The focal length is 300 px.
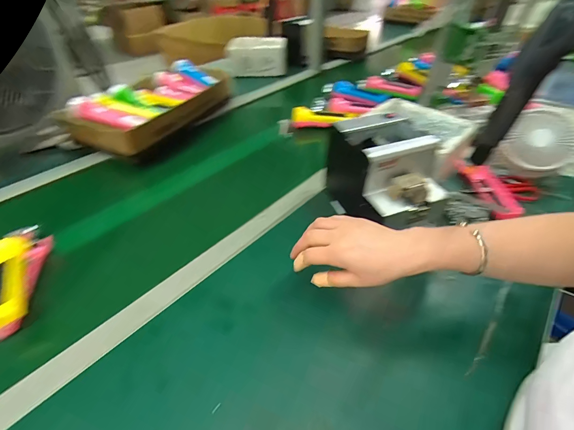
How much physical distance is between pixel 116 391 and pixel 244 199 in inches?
18.03

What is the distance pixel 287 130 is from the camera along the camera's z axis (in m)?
0.790

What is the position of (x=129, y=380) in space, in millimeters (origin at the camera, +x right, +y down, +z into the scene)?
(-183, 193, 352)

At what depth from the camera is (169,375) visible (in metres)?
0.369

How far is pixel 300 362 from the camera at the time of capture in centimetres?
40.0

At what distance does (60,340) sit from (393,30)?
6.161 ft

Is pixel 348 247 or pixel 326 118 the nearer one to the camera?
pixel 348 247

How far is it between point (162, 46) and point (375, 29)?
108.1 centimetres

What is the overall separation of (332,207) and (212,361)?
32.5 centimetres

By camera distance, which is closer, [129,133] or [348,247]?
[348,247]

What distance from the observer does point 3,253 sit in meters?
0.443

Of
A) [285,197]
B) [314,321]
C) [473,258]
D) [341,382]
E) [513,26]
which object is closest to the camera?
[473,258]

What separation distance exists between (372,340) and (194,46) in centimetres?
134.9

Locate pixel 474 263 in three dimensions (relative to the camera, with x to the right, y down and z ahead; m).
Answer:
(0.208, 0.054, 0.335)

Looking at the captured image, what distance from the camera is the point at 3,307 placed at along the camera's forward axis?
0.366 m

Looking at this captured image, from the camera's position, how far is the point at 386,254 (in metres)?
0.331

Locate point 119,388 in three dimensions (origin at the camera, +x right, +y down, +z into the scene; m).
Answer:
(-0.190, 0.197, 0.344)

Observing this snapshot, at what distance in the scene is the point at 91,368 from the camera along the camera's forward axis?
0.346 meters

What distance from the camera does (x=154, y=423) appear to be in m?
0.334

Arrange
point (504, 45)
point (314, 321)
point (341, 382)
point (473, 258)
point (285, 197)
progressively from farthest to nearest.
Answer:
1. point (504, 45)
2. point (285, 197)
3. point (314, 321)
4. point (341, 382)
5. point (473, 258)

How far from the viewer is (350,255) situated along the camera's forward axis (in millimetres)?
340

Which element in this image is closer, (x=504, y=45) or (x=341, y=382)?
(x=341, y=382)

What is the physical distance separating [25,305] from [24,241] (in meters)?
0.133
